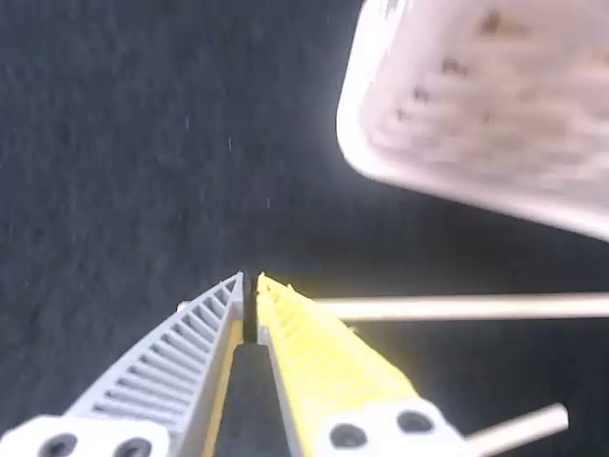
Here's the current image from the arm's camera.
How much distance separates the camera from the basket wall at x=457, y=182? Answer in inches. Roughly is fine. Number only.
6
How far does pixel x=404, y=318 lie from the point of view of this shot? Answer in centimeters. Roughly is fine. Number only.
16
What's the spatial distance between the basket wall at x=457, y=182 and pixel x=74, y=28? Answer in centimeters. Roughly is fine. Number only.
16
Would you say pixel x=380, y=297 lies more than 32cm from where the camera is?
No
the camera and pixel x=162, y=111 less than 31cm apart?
Yes
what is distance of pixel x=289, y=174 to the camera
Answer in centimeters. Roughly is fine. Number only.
16
